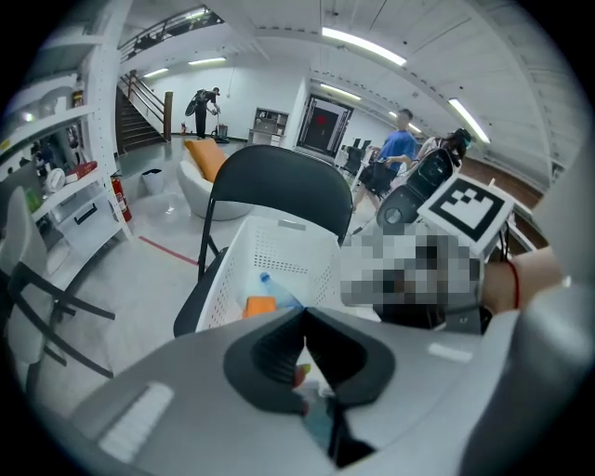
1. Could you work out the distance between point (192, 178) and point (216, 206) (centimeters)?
29.8
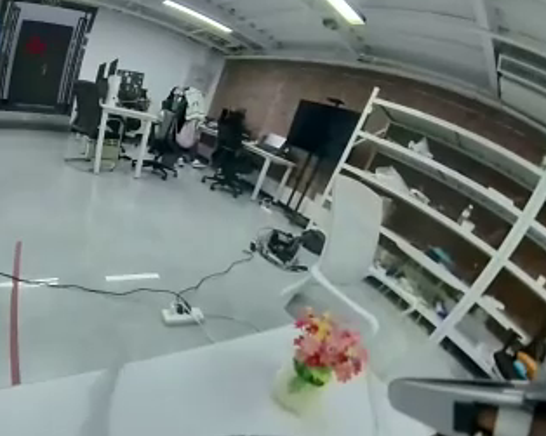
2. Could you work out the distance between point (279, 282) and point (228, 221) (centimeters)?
106.6
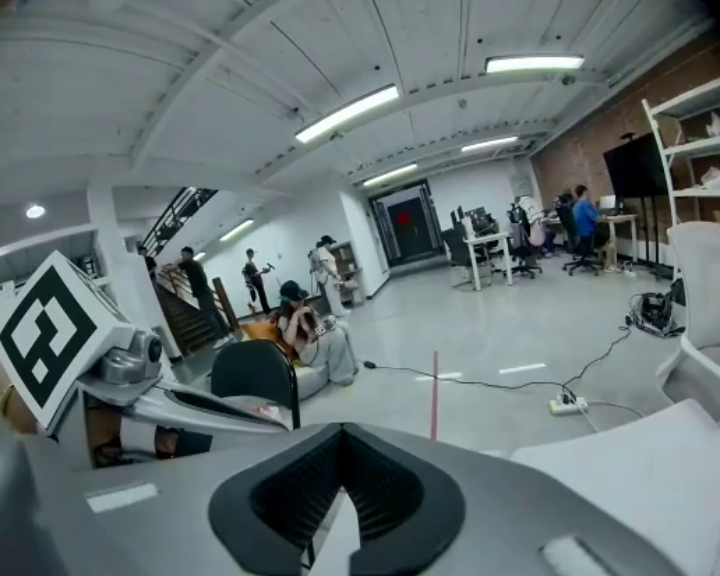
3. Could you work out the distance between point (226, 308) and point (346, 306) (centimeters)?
264.4
